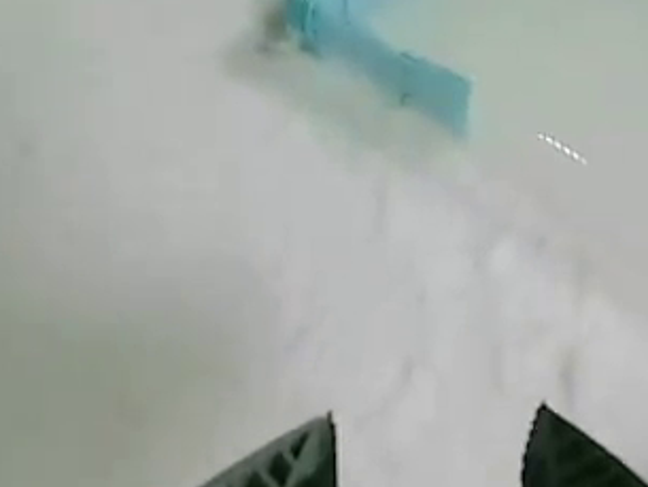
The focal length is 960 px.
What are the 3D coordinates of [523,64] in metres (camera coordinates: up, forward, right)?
(0.054, 0.286, 0.060)

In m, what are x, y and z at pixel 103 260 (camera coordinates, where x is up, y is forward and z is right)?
(-0.005, 0.266, -0.060)

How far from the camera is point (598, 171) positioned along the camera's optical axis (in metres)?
0.27

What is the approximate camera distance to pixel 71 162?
0.28m

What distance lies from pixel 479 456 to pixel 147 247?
0.11 metres

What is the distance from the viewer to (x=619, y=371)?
0.24 m

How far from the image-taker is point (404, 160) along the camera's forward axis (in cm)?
27.4

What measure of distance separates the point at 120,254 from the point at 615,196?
0.14 m

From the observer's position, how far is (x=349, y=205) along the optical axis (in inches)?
10.55

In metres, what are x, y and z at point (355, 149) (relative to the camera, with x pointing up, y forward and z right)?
(0.027, 0.276, 0.009)

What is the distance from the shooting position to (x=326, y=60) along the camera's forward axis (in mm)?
291

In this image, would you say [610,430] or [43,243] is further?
[43,243]

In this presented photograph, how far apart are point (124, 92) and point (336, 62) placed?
0.06 m

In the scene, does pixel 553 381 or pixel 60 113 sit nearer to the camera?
pixel 553 381

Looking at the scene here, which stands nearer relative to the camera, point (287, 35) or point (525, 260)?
point (525, 260)

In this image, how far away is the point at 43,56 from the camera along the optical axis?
29.9 cm

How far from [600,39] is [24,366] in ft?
0.62

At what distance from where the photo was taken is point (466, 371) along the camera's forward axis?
0.799 ft

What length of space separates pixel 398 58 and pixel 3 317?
13.4 centimetres

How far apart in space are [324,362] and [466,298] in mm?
41

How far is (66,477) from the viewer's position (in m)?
0.24
